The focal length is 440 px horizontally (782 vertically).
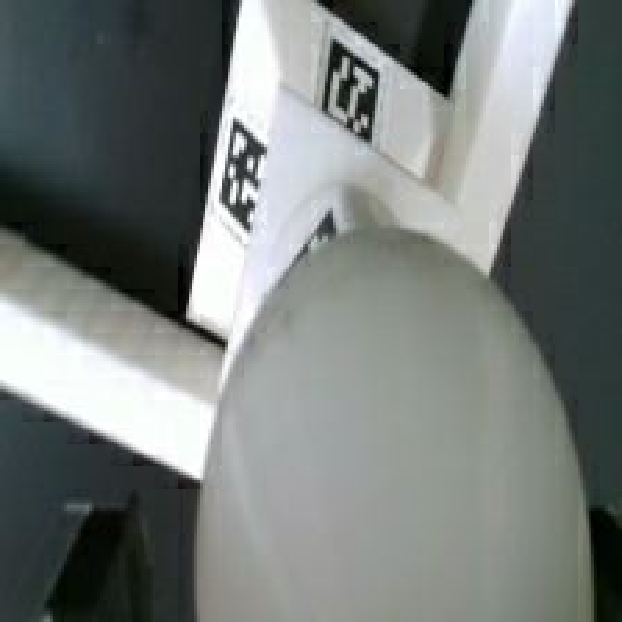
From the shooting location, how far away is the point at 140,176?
17.8 centimetres

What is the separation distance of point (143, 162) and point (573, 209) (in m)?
0.188

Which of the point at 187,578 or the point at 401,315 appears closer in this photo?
the point at 401,315

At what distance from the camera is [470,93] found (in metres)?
0.165

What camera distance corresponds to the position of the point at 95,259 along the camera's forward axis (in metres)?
0.183

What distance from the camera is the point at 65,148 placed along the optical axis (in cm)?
17.3

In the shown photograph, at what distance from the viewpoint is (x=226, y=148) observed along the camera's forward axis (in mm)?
168

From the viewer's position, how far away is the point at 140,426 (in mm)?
168

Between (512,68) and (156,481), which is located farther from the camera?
(156,481)

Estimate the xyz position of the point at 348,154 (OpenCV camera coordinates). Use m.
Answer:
(0.009, -0.023, 0.120)

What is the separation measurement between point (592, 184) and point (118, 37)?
20.4 cm

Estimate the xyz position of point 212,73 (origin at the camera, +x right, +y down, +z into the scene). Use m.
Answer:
(-0.040, -0.051, 0.172)

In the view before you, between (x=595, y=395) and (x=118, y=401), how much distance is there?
0.224m

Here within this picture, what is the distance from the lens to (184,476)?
210 mm

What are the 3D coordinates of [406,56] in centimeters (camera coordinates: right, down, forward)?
(3.7, -5.7, 17.8)

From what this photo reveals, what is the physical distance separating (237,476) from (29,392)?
0.135 meters

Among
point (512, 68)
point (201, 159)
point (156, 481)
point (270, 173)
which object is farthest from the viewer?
point (156, 481)

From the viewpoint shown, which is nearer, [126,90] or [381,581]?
[381,581]

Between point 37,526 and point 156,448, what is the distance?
0.083 m

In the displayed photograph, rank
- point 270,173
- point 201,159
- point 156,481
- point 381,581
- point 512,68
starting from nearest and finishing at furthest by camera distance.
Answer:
point 381,581 < point 270,173 < point 512,68 < point 201,159 < point 156,481

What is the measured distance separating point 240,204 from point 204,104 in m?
0.028

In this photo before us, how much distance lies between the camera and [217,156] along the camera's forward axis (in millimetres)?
171

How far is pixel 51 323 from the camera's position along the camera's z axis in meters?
0.157
